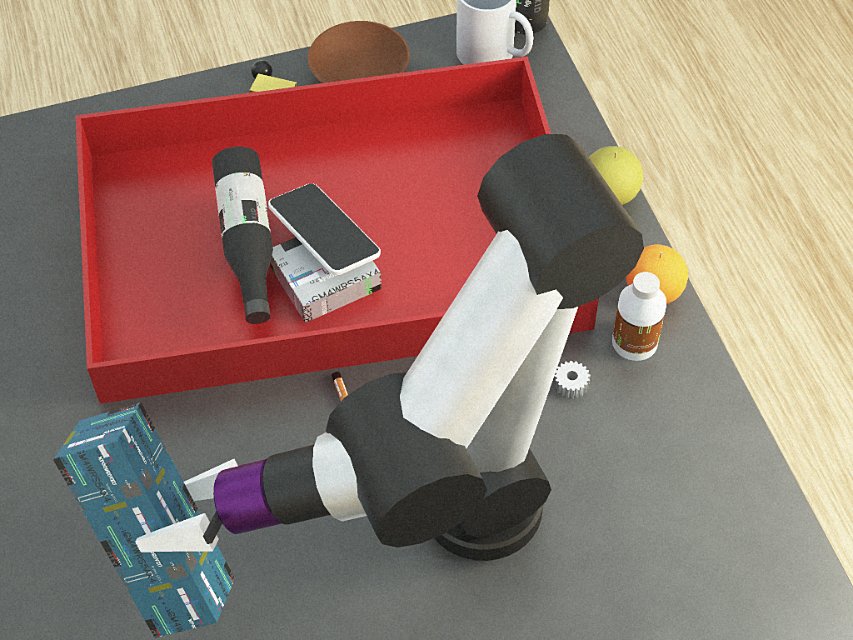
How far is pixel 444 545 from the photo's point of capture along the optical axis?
5.157 ft

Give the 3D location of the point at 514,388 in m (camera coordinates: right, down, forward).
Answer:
(0.084, 0.065, 1.362)

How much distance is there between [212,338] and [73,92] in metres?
1.41

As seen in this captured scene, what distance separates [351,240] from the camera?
176.6 centimetres

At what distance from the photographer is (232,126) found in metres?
1.92

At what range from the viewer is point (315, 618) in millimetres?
1535

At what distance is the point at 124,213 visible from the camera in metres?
1.86

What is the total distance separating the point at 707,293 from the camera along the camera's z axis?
2.66m

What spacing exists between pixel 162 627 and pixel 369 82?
836 mm

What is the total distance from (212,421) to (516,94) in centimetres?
63.6

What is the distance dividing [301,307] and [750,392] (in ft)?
3.58

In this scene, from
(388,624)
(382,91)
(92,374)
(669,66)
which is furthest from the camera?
(669,66)

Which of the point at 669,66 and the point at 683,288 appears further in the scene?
the point at 669,66

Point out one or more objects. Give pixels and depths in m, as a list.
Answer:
- box (136, 506): 1.283 m
- gear (576, 382): 1.684 m

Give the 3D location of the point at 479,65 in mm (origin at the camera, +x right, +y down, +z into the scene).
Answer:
(70, -339, 1909)

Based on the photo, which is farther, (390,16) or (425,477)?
(390,16)

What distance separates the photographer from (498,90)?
195.1cm

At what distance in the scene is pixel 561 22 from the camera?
3083mm
